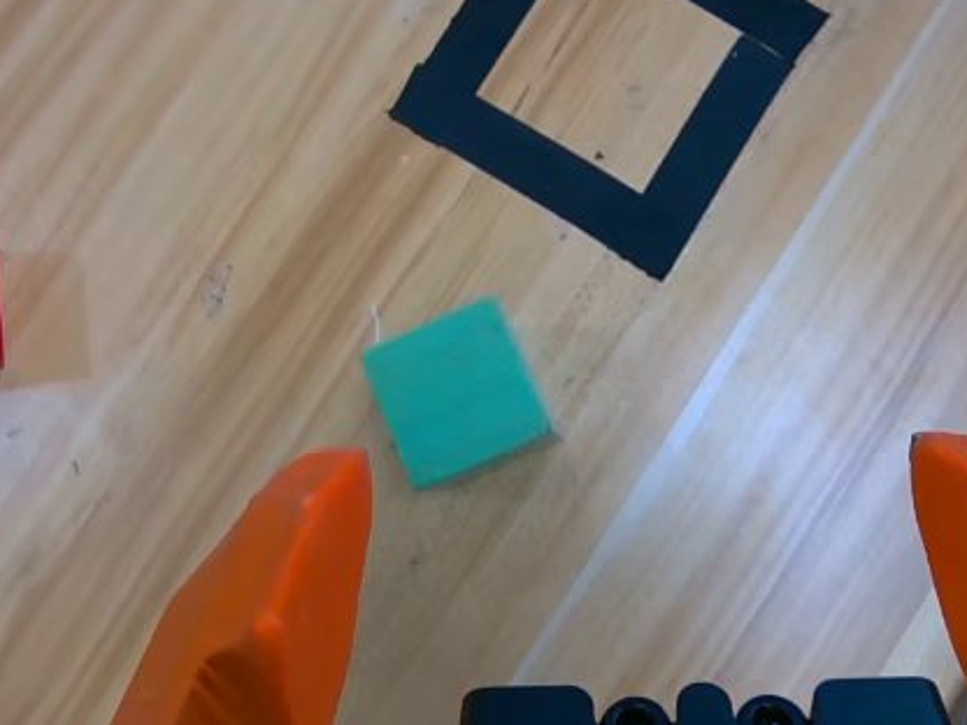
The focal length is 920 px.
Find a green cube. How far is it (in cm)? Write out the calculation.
Location: (452, 382)
Endpoints: (427, 325), (487, 464)
Apparent span = √((487 - 427)² + (464 - 325)²) = 151 px
Real span ≈ 4.1 cm
Depth = focal length × real span / apparent span = 920 × 4.1 / 151 = 25.0 cm
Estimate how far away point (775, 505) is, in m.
0.278
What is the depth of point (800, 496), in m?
0.278
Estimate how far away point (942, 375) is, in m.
0.279
